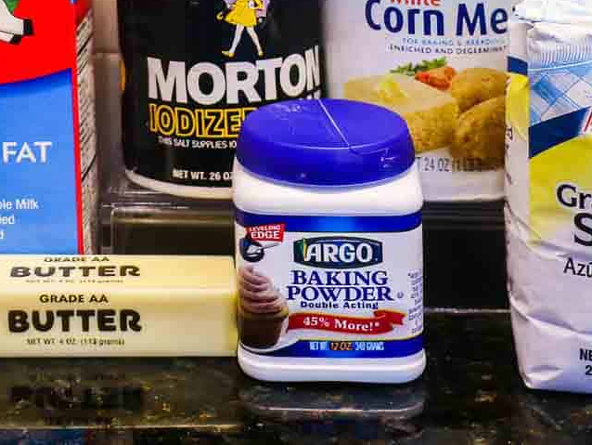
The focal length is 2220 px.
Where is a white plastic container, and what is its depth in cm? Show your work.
Position in the image: (328, 244)
Endpoints: (318, 99), (339, 381)
Size in the image = sqrt((339 - 318)^2 + (381 - 99)^2) = 283 px
Physical size ≈ 10.8 cm
Depth = focal length * physical size / size in the image = 2220 * 10.8 / 283 = 84.7 cm
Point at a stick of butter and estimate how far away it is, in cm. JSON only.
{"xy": [79, 307], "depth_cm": 88.3}
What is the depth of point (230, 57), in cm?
92.4
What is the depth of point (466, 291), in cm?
95.5
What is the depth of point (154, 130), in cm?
94.2
